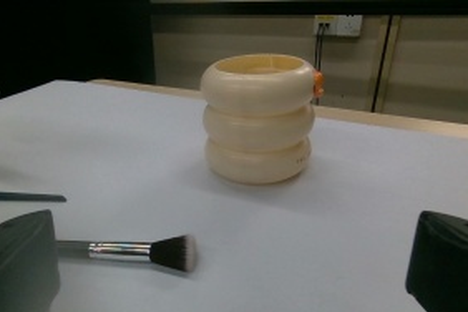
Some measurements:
For someone opposite the camera, to bring the cream ribbed cup closer to the silver ferrule, should I say move it to your right or left?
Answer:
right
Which sits closer to the frame's right border: the cream ribbed cup or the silver ferrule?
Answer:
the cream ribbed cup
Plotting raw top-origin pixel (x, y) centers on a standard y-up chart, which point sits nearer the chart's bottom, the cream ribbed cup or the silver ferrule?
Answer:
the cream ribbed cup
